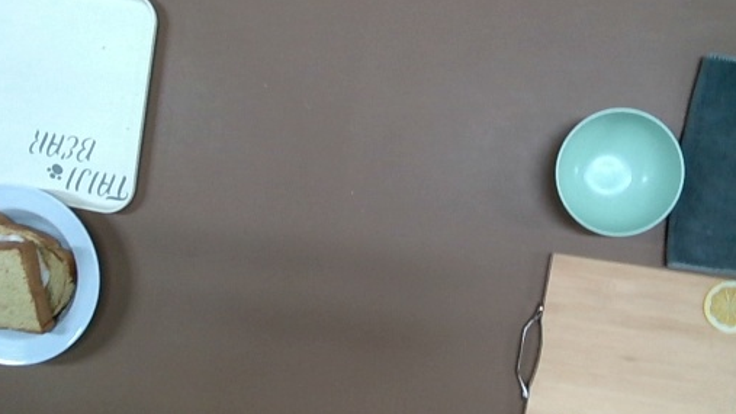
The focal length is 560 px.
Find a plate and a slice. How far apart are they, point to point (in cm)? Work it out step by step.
Plate: at (32, 208), depth ≈ 65.9 cm
Slice: at (3, 292), depth ≈ 62.9 cm
Gap across the image ≈ 9.7 cm
Depth gap = 65.9 − 62.9 = 3.0 cm
Total distance = √(gap across the image² + depth gap²) = √(9.7² + 3.0²) = 10.2 cm
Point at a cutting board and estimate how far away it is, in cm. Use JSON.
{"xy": [635, 365], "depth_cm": 63.9}
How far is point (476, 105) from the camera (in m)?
0.641
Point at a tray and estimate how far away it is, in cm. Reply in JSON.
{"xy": [54, 50], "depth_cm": 67.0}
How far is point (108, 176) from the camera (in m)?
0.675
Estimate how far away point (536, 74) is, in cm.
63.3
